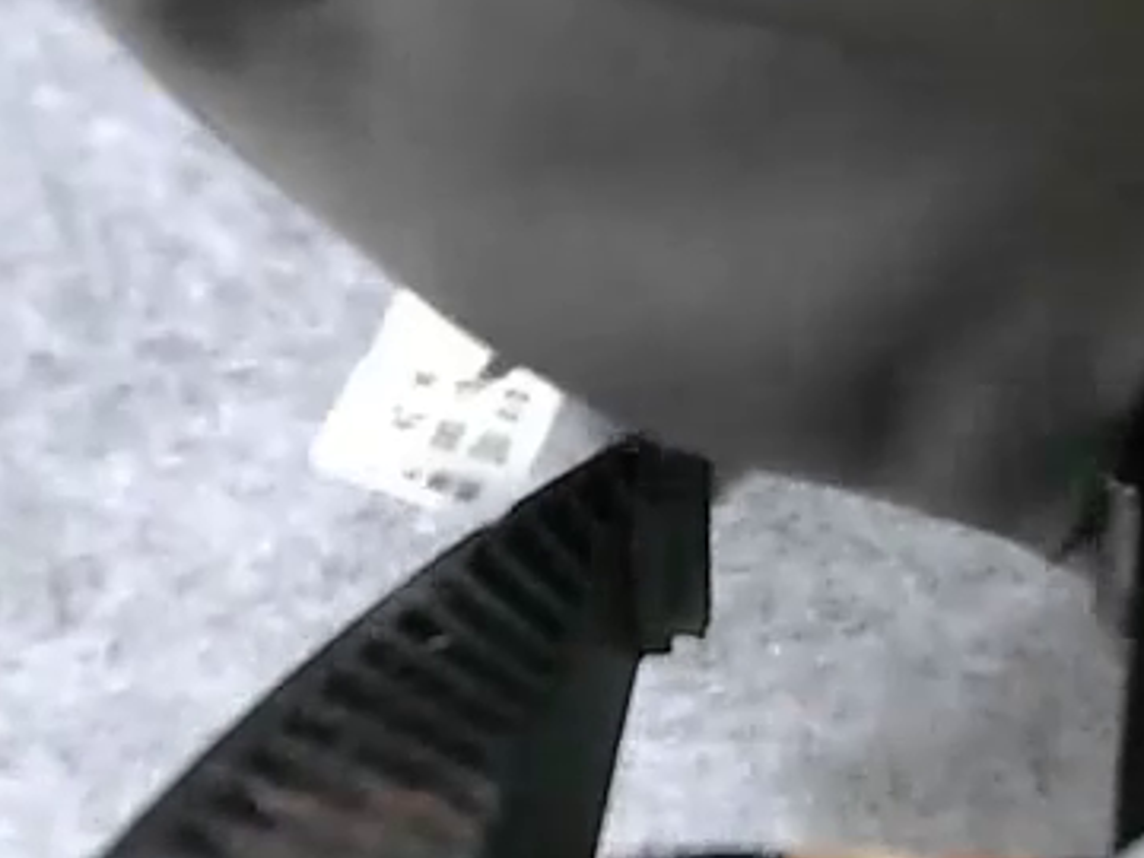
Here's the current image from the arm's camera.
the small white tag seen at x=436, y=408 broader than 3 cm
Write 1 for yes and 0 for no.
0
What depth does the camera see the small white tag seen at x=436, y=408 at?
Somewhere near 0.118 m.
